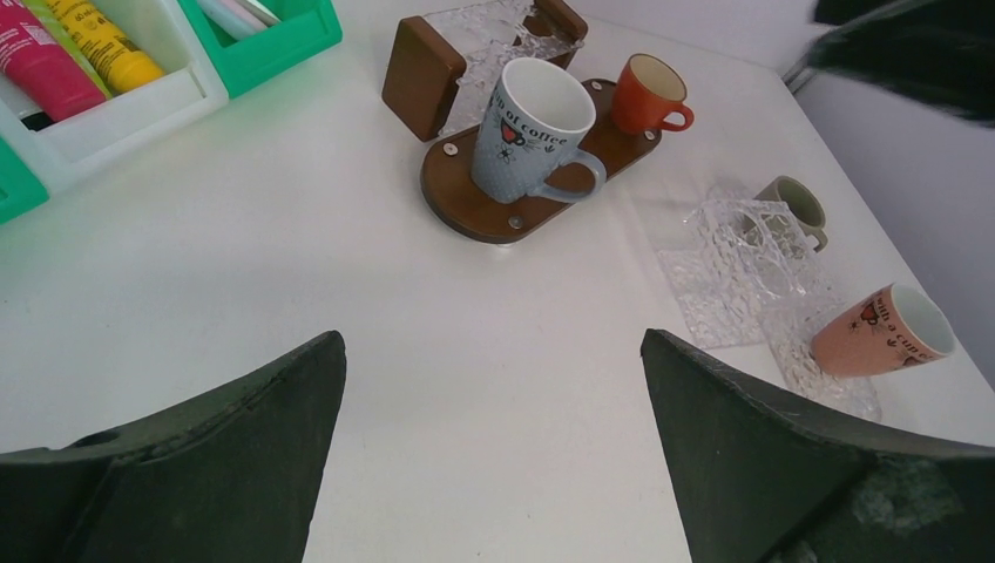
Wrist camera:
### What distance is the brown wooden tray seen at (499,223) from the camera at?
37.3cm

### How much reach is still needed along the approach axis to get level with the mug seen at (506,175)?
20.3cm

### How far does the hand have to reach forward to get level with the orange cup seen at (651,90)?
35.1cm

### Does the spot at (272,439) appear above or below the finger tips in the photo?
Below

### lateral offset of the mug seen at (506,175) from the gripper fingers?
Right: 0.7cm

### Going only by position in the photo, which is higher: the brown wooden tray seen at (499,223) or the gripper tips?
The brown wooden tray seen at (499,223)

